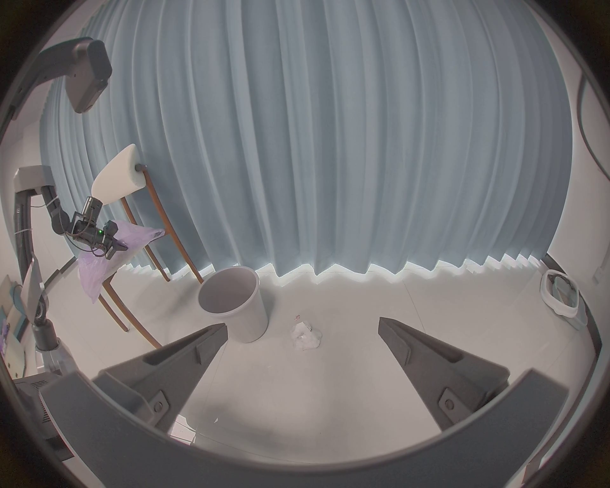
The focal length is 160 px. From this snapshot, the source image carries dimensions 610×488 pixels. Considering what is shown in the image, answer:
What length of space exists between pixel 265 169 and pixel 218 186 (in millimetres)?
216

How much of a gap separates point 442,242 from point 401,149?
497 millimetres

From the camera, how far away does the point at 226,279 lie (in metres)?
0.609

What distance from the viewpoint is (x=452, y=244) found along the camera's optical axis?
0.672 m

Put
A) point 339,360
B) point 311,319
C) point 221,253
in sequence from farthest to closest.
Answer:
point 221,253
point 311,319
point 339,360

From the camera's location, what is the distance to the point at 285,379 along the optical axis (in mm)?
421

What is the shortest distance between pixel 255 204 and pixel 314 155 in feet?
1.104

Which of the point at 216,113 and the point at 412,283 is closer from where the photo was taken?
the point at 216,113

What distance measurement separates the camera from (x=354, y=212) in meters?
0.648

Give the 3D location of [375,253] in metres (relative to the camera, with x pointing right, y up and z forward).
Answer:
(0.340, -0.040, 0.750)

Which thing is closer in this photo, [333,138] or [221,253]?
[333,138]

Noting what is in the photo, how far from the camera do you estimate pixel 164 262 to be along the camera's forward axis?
0.791m

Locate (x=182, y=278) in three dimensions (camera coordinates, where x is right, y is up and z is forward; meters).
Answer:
(-0.713, -0.199, 0.816)

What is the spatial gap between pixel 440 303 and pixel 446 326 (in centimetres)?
12.2

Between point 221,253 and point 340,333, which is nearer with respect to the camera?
point 340,333

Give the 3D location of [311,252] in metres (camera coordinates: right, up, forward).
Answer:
(0.036, -0.036, 0.816)

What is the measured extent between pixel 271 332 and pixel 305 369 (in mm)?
198

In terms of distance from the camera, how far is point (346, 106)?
1.403ft

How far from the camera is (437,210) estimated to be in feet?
1.920

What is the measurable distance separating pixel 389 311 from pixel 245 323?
56.1 centimetres

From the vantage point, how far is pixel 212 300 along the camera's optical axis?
0.574 meters

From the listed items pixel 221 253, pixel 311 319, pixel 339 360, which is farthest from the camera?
pixel 221 253

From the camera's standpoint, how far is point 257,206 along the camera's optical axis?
701 millimetres
